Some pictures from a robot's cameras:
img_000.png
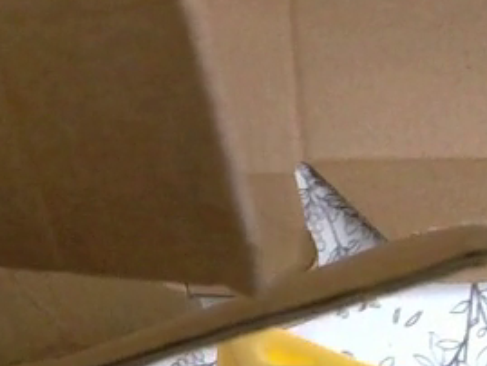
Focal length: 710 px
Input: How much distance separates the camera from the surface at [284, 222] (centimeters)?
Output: about 19.5 centimetres
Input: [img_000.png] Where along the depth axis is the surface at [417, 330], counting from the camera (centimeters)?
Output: about 19.5 centimetres
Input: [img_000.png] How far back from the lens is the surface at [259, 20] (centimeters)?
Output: about 20.8 centimetres
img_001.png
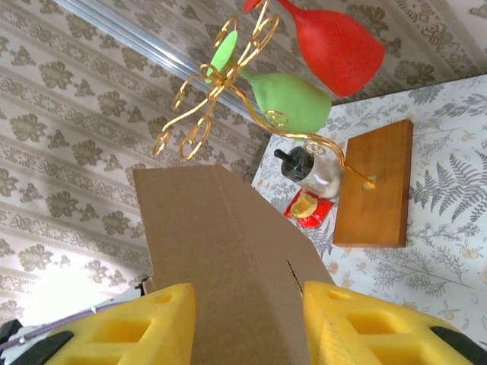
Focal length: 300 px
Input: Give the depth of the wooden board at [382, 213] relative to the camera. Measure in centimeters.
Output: about 45.1 centimetres
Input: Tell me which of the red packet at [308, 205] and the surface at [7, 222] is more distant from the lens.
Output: the surface at [7, 222]
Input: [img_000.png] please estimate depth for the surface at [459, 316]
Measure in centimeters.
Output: about 19.8 centimetres
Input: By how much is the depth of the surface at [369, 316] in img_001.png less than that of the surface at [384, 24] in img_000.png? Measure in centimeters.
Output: 14.4 centimetres
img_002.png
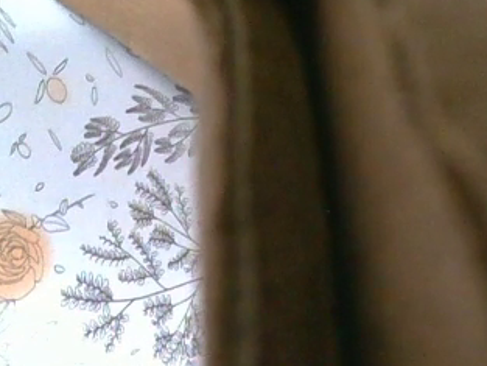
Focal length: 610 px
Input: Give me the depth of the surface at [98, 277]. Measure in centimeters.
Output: about 23.8 centimetres
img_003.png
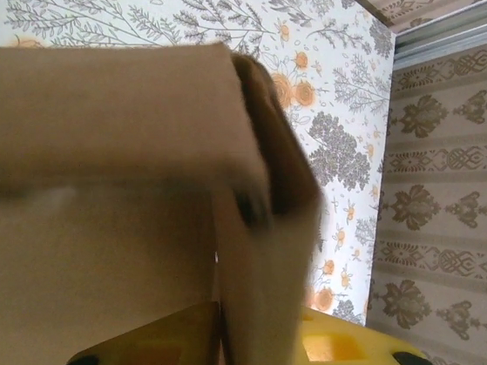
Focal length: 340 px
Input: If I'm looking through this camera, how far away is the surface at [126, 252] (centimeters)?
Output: about 15.3 centimetres
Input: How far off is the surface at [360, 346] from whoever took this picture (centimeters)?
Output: about 6.6 centimetres
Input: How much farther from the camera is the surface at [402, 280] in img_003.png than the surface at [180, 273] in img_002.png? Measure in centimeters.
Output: 21.4 centimetres
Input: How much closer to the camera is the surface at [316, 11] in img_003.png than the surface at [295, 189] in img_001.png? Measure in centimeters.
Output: 27.3 centimetres
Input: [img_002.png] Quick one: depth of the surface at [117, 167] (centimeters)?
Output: about 25.5 centimetres
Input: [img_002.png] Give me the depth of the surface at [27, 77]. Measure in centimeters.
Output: about 22.2 centimetres
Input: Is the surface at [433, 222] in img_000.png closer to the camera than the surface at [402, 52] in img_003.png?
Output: yes
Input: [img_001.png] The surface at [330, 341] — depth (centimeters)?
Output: about 6.7 centimetres
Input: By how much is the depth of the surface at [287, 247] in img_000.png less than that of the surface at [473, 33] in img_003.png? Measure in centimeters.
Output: 27.6 centimetres
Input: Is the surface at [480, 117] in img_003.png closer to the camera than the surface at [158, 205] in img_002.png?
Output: no
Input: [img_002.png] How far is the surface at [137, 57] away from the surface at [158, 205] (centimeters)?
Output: about 6.6 centimetres
